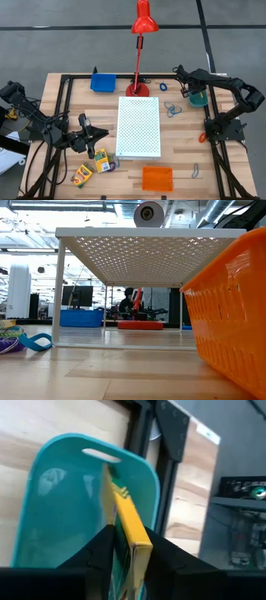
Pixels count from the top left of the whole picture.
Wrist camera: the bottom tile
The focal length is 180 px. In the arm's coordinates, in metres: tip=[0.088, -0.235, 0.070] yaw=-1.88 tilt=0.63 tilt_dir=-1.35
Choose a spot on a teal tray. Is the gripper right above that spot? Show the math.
Teal tray: at (61, 505)
Where the gripper would land: (75, 515)
Gap right in the image ≈ -0.014 m
Gap up in the image ≈ 0.010 m
Image right, in the arm's axes = (cos(yaw), sin(yaw)) = (cos(-1.88), sin(-1.88)) = (-0.304, -0.953)
Image up, in the arm's axes = (-sin(yaw), cos(yaw)) = (0.953, -0.304)
Move = gap right * image right + gap up * image up = -0.014 * (-0.304, -0.953) + 0.010 * (0.953, -0.304) = (0.014, 0.010) m
Goal = tip + move = (0.088, -0.235) + (0.014, 0.010) = (0.102, -0.225) m
Length of the move = sqrt(0.014^2 + 0.010^2) = 0.017 m
Lined up (within 0.02 m)? 0.017 < 0.02, so yes
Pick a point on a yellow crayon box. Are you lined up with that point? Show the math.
Yellow crayon box: at (125, 533)
Where the gripper would land: (75, 515)
Gap right in the image ≈ -0.015 m, after correcting for the viewing angle (in raw pixels, the point is right of the landing spot)
Gap up in the image ≈ 0.006 m, after correcting for the viewing angle (in raw pixels, the point is below the landing spot)
Image right, in the arm's axes = (cos(yaw), sin(yaw)) = (cos(-1.88), sin(-1.88)) = (-0.304, -0.953)
Image up, in the arm's axes = (-sin(yaw), cos(yaw)) = (0.953, -0.304)
Move = gap right * image right + gap up * image up = -0.015 * (-0.304, -0.953) + 0.006 * (0.953, -0.304) = (0.010, 0.012) m
Goal = tip + move = (0.088, -0.235) + (0.010, 0.012) = (0.098, -0.223) m
Length of the move = sqrt(0.010^2 + 0.012^2) = 0.016 m
Lined up (within 0.02 m)? 0.016 < 0.02, so yes
